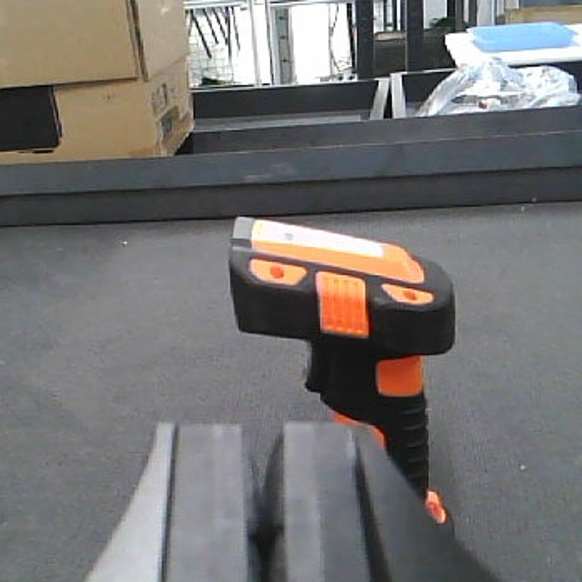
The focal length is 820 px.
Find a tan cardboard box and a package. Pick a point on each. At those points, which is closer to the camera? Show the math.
Tan cardboard box: at (45, 60), depth ≈ 96.7 cm
Package: at (489, 85), depth ≈ 165.3 cm
Depths: 96.7 < 165.3
Closer to the camera: tan cardboard box
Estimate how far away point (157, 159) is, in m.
0.96
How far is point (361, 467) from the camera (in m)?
0.10
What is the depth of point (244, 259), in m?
0.36
